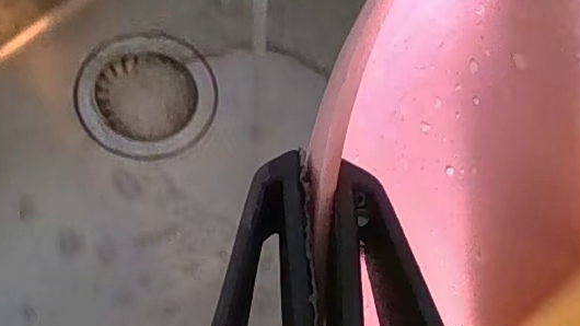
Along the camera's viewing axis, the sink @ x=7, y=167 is 557 millimetres out.
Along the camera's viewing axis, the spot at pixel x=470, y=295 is 181 millimetres out.
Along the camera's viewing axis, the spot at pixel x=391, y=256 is 113 millimetres out.
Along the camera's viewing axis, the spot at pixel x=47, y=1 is 594 millimetres out.
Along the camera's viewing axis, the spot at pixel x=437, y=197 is 174 millimetres out.
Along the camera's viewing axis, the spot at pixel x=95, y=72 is 607 millimetres out.
